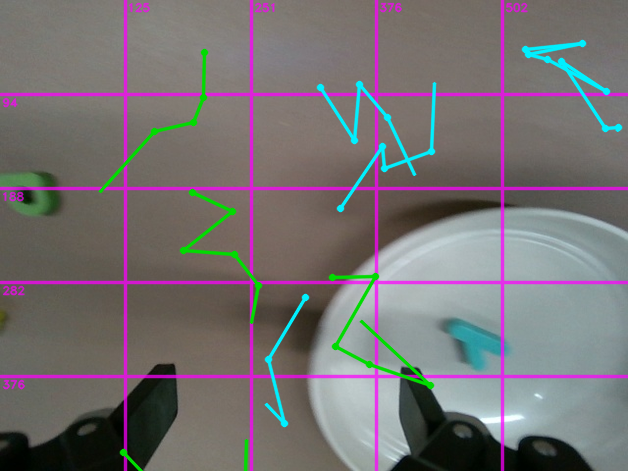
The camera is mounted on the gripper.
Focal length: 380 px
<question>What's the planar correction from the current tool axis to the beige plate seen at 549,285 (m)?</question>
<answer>The sideways and vertical offset from the gripper's axis to the beige plate seen at 549,285 is 0.135 m to the right and 0.030 m up.</answer>
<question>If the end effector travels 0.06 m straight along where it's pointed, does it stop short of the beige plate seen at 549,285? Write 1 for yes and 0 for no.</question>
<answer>0</answer>
